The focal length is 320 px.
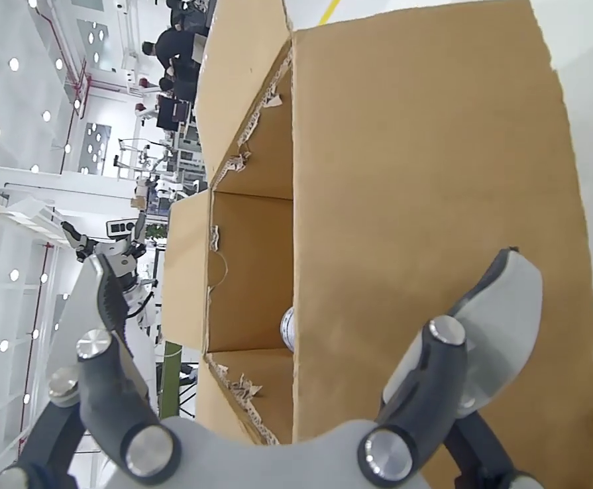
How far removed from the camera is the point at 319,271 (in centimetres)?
14.1

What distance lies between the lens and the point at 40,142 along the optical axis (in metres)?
5.783

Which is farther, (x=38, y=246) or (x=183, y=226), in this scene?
(x=38, y=246)

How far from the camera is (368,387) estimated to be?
13.0cm

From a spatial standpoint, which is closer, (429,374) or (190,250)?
(429,374)

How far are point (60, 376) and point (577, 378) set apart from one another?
17.2 centimetres

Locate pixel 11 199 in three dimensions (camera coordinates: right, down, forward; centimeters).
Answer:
(-494.0, -77.7, 503.4)

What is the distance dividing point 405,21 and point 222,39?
19.7 cm

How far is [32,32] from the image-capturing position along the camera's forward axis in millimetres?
5100

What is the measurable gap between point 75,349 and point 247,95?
9.18 inches

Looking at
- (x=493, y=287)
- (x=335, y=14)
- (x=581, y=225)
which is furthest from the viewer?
(x=335, y=14)

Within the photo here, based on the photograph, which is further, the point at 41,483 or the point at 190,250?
the point at 190,250

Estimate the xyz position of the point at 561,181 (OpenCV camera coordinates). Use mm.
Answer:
(105, -25, 124)

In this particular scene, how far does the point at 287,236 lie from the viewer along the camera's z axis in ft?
1.636

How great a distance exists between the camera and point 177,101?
4.199m

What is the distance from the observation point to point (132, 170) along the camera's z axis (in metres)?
5.975

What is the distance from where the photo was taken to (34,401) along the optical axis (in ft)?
19.712

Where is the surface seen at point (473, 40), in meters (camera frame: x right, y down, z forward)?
(0.078, -0.090, 0.135)

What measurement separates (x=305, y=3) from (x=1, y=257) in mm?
6717

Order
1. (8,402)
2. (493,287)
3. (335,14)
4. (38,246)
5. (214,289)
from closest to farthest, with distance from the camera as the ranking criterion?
(493,287) < (214,289) < (335,14) < (8,402) < (38,246)

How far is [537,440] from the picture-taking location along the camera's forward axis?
0.115 metres

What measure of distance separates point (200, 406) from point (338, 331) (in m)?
0.321

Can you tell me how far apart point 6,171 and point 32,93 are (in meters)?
1.834
